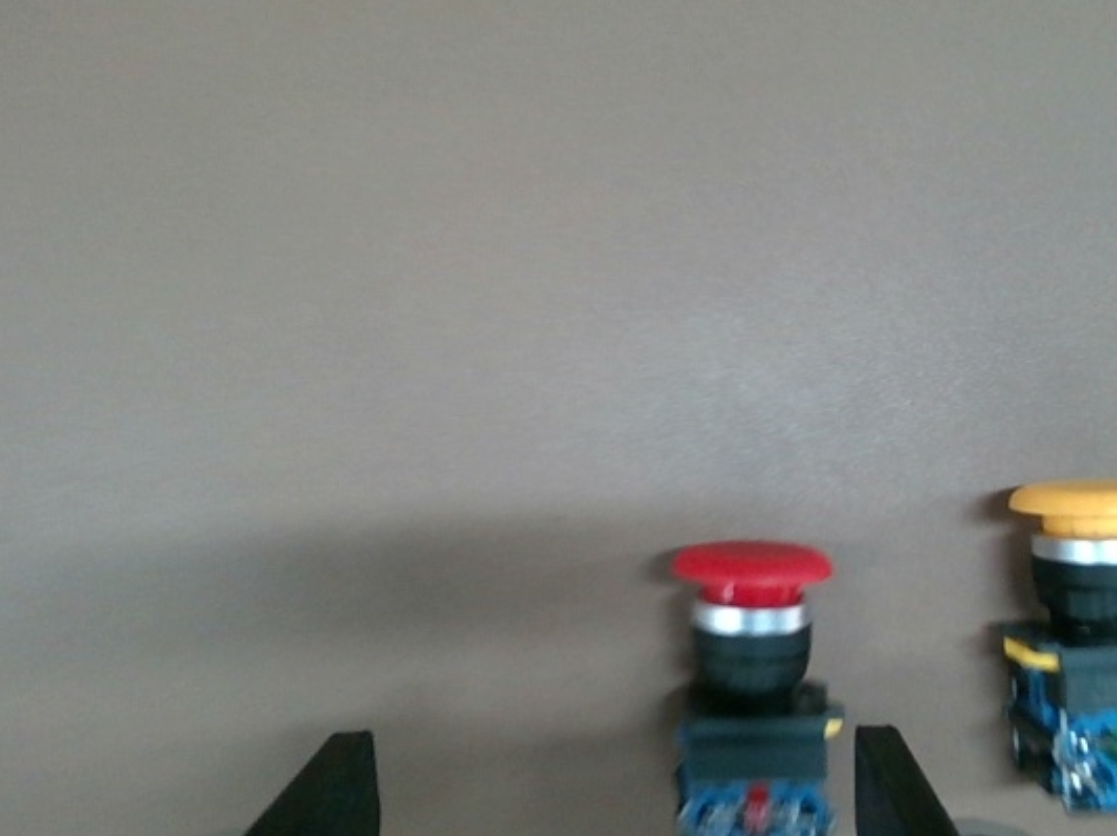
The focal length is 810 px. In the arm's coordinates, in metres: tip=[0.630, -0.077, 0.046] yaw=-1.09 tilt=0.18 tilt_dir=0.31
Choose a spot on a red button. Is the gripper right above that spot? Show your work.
Red button: pixel (751, 575)
Spot straight below the gripper: (620, 685)
Offset right in the image ~ 0.030 m
Offset up in the image ~ 0.032 m
Image right, in the arm's axes = (cos(yaw), sin(yaw)) = (cos(-1.09), sin(-1.09)) = (0.462, -0.887)
Image up, in the arm's axes = (-sin(yaw), cos(yaw)) = (0.887, 0.462)
Move = offset right * image right + offset up * image up = 0.030 * (0.462, -0.887) + 0.032 * (0.887, 0.462) = (0.042, -0.012) m
Goal = tip + move = (0.630, -0.077) + (0.042, -0.012) = (0.672, -0.089) m
Length of the move = sqrt(0.042**2 + (-0.012)**2) = 0.044 m
Lined up (within 0.02 m)? 0.044 >= 0.02, so no
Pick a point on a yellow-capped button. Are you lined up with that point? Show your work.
Yellow-capped button: pixel (1076, 508)
Spot straight below the gripper: (620, 685)
Offset right in the image ~ 0.109 m
Offset up in the image ~ 0.046 m
Image right, in the arm's axes = (cos(yaw), sin(yaw)) = (cos(-1.09), sin(-1.09)) = (0.462, -0.887)
Image up, in the arm's axes = (-sin(yaw), cos(yaw)) = (0.887, 0.462)
Move = offset right * image right + offset up * image up = 0.109 * (0.462, -0.887) + 0.046 * (0.887, 0.462) = (0.091, -0.075) m
Goal = tip + move = (0.630, -0.077) + (0.091, -0.075) = (0.721, -0.152) m
Length of the move = sqrt(0.091**2 + (-0.075)**2) = 0.118 m
Lined up (within 0.02 m)? 0.118 >= 0.02, so no
